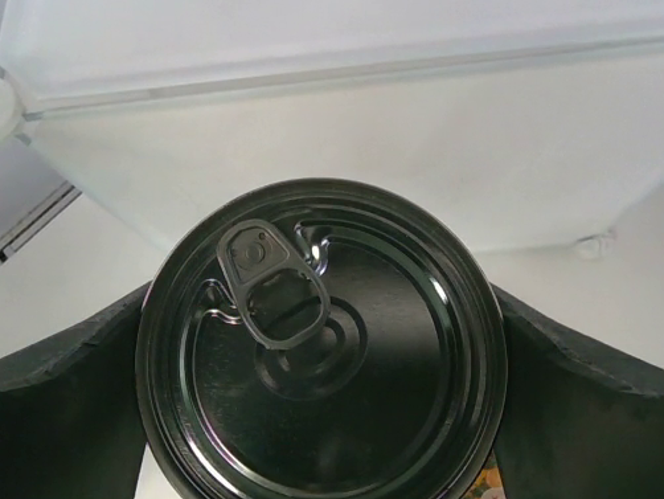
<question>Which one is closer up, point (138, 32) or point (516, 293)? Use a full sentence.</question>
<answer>Of point (138, 32) and point (516, 293), the one in front from the camera's view is point (138, 32).</answer>
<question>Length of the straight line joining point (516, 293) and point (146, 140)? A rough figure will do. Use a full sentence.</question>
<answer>The estimated distance from point (146, 140) to point (516, 293) is 38 cm.</answer>
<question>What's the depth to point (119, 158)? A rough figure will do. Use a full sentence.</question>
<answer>The distance from the camera to point (119, 158) is 29 cm.</answer>
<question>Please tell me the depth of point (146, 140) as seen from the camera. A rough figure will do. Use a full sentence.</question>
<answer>Point (146, 140) appears at a camera distance of 27 cm.</answer>
